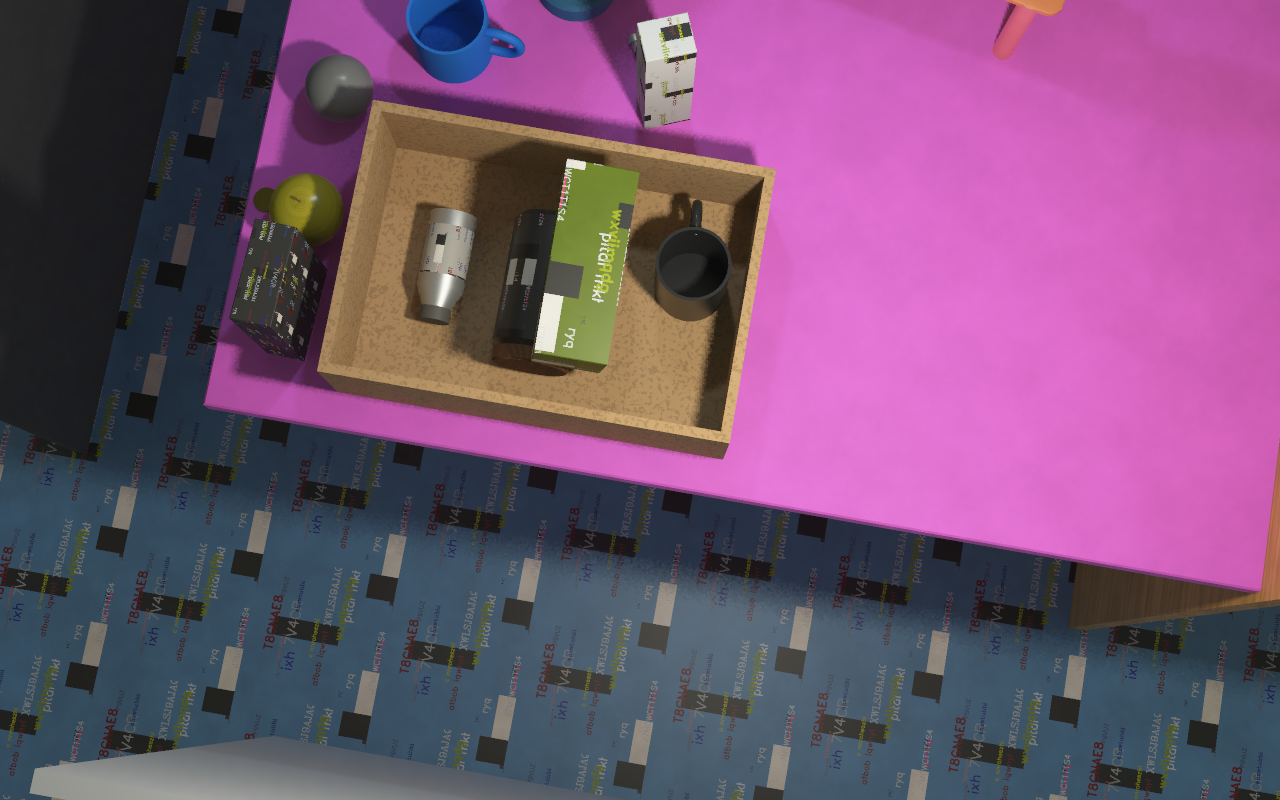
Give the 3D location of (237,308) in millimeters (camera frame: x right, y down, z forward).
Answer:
(-356, -81, 1624)

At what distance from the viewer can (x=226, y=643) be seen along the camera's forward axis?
252.3 cm

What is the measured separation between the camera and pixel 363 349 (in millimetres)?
1791

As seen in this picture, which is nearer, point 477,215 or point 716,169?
point 716,169

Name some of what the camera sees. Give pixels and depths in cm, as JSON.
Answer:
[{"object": "ball", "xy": [339, 88], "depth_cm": 176.8}, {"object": "coin", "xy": [263, 199], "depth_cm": 181.5}]

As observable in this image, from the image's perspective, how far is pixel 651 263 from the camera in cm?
180.6

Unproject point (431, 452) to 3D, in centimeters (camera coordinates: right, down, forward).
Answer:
(-29.1, 7.3, 256.5)

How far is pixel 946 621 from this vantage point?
2532 mm

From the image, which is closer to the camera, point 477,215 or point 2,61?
point 477,215

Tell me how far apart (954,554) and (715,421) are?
0.87 metres

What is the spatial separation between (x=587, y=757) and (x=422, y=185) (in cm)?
98.8

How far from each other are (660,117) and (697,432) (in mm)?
338

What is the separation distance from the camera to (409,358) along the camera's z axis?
5.873ft

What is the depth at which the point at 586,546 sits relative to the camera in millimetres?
2545

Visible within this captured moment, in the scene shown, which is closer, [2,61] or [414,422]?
[414,422]

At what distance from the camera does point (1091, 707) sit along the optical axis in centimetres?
251.5

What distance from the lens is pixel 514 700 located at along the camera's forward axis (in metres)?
2.51

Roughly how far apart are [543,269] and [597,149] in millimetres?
123
